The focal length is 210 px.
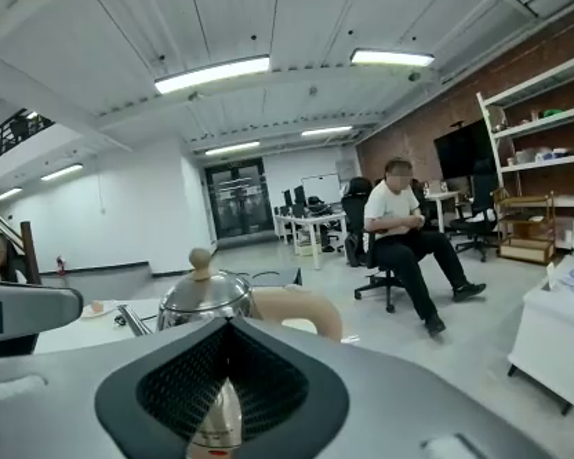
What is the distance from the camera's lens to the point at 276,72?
246.6 cm

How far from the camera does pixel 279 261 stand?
3.796 metres

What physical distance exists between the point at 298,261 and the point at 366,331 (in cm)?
208.6

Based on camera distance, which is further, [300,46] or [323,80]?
[323,80]

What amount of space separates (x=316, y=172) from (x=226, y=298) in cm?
520.5

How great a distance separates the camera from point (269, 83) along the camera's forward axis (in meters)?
2.470

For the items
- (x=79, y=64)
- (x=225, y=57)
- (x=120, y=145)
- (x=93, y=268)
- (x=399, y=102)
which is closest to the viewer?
(x=79, y=64)

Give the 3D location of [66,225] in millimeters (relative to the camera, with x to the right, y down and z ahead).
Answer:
(-4721, -41, 2992)

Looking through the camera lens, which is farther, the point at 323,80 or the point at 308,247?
the point at 308,247

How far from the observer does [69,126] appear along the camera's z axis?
1.606 metres

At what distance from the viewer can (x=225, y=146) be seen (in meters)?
4.094

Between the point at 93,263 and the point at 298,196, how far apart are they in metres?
4.442

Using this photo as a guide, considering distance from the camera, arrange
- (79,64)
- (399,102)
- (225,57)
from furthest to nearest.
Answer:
(399,102), (225,57), (79,64)

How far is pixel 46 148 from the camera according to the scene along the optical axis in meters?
1.814

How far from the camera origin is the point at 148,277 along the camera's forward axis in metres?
3.407

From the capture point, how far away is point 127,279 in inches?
118.16

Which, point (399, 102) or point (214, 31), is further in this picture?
point (399, 102)

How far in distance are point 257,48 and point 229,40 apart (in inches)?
14.33

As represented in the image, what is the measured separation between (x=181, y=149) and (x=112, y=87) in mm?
1967

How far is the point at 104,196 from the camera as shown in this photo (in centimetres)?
317.5

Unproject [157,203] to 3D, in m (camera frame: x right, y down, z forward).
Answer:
(-2.425, -0.497, 3.453)

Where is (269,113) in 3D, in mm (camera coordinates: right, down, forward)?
(-258, -2250, 3763)

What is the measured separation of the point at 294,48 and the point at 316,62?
49.3cm
